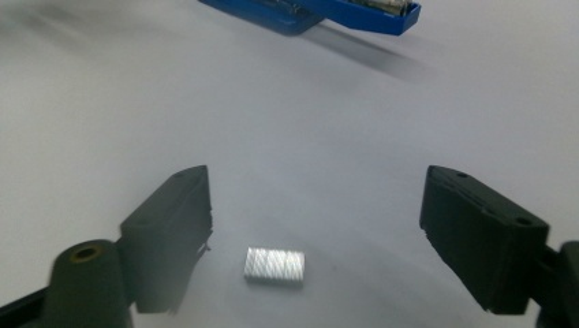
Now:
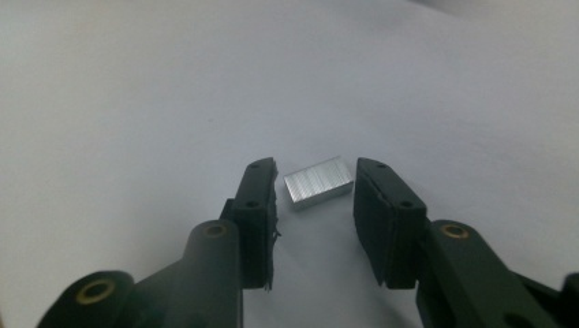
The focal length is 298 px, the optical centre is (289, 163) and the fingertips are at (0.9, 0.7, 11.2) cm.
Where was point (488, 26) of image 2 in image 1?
[431, 88]
